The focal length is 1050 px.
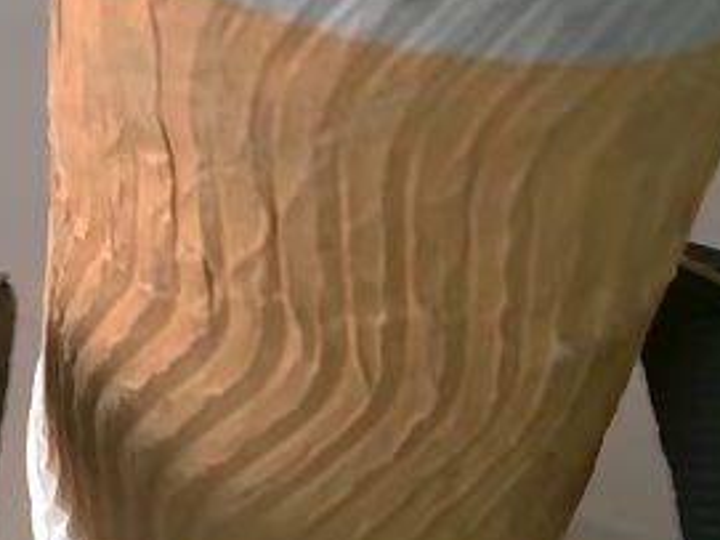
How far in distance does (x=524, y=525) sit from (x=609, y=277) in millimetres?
27

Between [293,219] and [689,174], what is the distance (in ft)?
0.090

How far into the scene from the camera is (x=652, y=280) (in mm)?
79

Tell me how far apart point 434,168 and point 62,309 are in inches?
1.38

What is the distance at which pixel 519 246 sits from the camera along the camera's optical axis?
0.230ft

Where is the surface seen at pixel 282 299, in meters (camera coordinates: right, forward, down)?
(-0.005, 0.072, 0.002)

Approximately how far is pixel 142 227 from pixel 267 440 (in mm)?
18

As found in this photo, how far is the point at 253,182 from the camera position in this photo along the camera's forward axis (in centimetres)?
6.8

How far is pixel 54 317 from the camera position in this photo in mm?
87

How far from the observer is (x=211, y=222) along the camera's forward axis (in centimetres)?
7.0

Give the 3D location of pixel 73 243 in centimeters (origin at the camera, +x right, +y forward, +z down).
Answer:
(-2.2, 7.9, -0.2)

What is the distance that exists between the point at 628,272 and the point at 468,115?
0.059 ft

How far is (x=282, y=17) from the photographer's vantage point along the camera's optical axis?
0.203 ft

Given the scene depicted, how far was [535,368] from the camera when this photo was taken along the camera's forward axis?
3.03 inches

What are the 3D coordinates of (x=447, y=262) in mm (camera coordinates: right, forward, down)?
(5, 70, -1)

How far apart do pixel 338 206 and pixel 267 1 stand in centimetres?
1.4

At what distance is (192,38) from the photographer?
0.212 feet

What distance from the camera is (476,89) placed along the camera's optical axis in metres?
0.064
